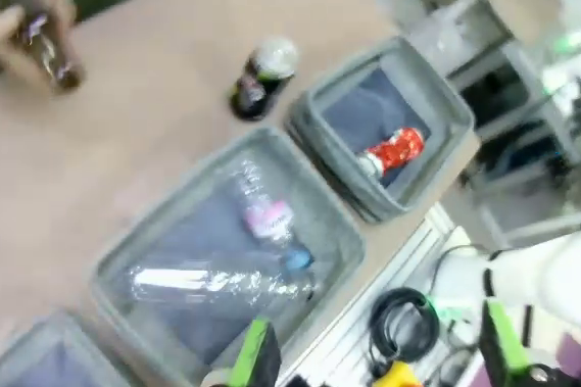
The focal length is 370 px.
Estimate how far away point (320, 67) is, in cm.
60.2
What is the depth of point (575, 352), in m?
0.805
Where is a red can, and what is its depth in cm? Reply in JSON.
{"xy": [404, 146], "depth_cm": 56.9}
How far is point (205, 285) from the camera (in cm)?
44.9
